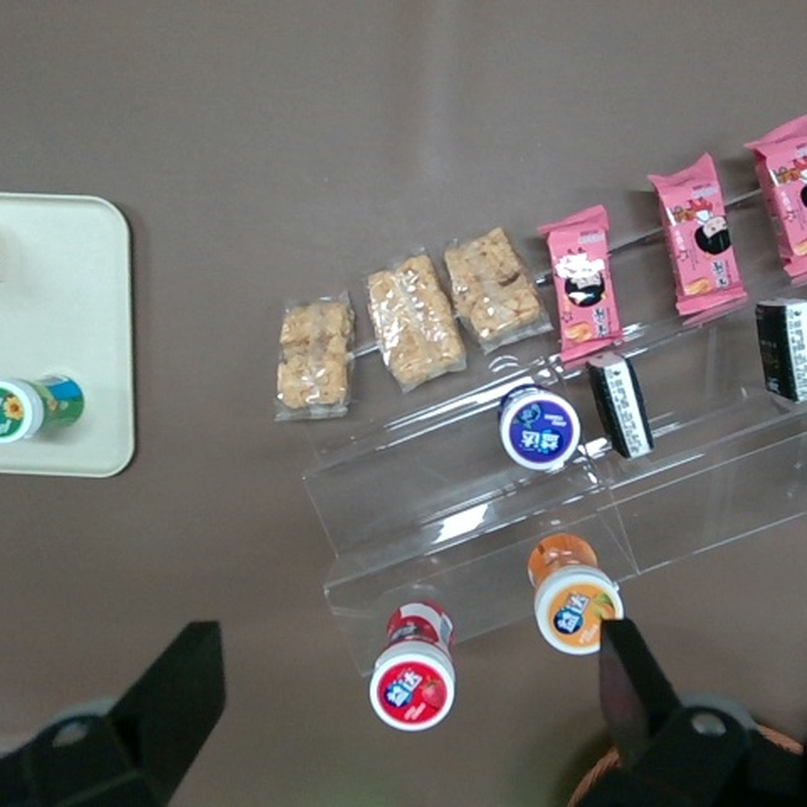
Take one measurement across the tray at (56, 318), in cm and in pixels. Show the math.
Real span ≈ 26.8 cm
Edges: (23, 194), (23, 473)
Span in pixels = 473 − 194 = 279 px
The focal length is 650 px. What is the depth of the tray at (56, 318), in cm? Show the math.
Depth = focal length × real span / span in pixels = 650 × 26.8 / 279 = 62.4 cm
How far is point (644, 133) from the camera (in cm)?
58.9
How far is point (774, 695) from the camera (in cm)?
66.0
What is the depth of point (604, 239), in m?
0.54
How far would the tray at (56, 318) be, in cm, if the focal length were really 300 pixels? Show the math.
Depth = focal length × real span / span in pixels = 300 × 26.8 / 279 = 28.8 cm
